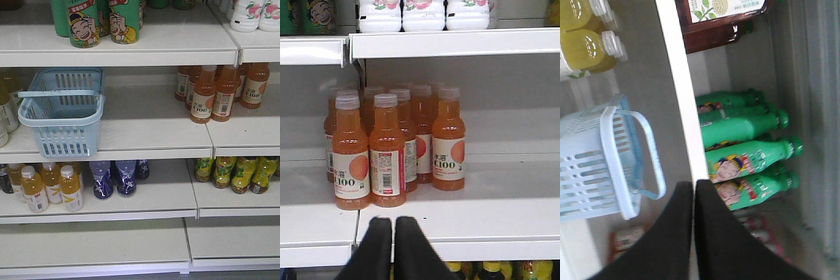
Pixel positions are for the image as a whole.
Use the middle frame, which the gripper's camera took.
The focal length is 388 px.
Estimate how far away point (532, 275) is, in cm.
75.0
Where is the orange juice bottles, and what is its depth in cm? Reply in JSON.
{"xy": [392, 150], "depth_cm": 65.5}
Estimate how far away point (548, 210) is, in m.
0.663
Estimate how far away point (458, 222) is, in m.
0.628
